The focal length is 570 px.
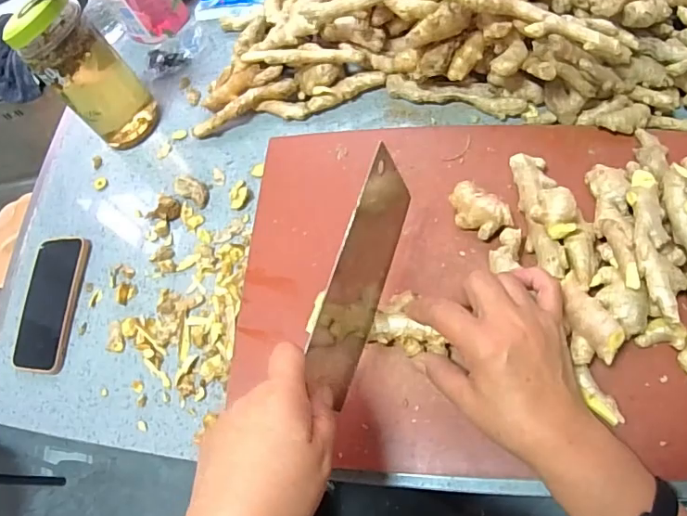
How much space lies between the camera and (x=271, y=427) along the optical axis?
29.0 centimetres

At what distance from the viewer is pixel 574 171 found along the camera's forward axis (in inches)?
17.68

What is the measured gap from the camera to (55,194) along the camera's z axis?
2.033ft

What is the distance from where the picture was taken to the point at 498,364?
0.339 meters

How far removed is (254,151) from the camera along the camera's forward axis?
0.559 meters

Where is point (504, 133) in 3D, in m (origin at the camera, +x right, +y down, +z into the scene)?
(0.141, -0.113, 0.483)

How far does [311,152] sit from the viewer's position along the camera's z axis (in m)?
0.524

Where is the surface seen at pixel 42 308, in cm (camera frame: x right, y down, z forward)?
(-31.5, 4.6, 53.6)

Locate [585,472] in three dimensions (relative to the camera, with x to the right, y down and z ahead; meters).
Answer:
(0.153, 0.129, 0.314)

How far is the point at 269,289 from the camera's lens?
48.2 centimetres

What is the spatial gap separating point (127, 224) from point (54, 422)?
0.216 meters

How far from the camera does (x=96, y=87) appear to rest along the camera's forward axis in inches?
21.57

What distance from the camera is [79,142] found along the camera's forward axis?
0.647 m
